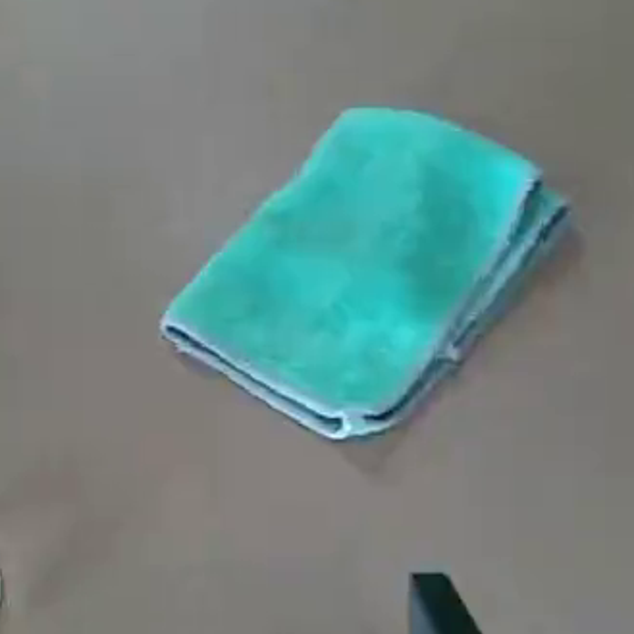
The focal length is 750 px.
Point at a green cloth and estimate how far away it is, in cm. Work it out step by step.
Location: (343, 299)
Edge pixels: (259, 393), (486, 141)
Size in pixels = √((486 - 259)² + (393 - 141)²) = 339 px
Real size ≈ 14.2 cm
Distance from the camera = focal length × real size / size in pixels = 750 × 14.2 / 339 = 31.4 cm
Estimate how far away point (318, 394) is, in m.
0.285
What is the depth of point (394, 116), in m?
0.345
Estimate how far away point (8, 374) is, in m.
0.343
